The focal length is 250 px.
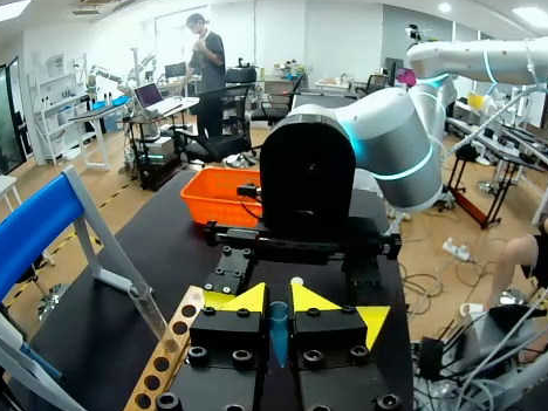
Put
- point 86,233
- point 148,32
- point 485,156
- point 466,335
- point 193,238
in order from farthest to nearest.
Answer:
point 148,32, point 485,156, point 466,335, point 193,238, point 86,233

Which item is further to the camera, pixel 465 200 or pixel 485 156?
pixel 485 156

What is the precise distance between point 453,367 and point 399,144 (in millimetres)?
1148

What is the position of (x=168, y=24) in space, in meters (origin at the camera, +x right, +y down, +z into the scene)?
(-2.427, -4.057, 4.125)

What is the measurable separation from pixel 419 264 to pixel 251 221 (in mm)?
1397

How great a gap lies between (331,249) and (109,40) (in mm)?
5843

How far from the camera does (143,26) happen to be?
412.2 cm

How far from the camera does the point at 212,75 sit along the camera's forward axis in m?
2.004

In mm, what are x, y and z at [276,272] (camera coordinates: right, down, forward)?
(6, 135, 489)

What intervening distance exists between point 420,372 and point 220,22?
5.930 meters

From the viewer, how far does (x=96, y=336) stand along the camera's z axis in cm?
32.3

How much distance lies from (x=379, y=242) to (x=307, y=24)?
519.8 centimetres

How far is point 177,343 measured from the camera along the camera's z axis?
0.877ft

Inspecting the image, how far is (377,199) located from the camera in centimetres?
71.2

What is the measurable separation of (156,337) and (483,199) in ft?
10.196

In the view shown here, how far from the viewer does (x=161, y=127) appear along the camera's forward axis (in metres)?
3.003

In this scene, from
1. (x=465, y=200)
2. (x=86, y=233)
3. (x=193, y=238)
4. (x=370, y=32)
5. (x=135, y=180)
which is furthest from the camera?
(x=370, y=32)

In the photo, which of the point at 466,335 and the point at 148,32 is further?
the point at 148,32

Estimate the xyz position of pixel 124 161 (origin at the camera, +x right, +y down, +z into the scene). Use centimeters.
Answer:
(-186.7, -53.3, 267.2)

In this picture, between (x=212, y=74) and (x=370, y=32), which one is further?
(x=370, y=32)

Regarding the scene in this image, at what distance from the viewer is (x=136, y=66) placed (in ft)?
7.731

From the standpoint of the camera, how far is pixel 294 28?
398.6 cm

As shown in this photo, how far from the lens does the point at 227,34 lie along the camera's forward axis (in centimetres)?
424.5
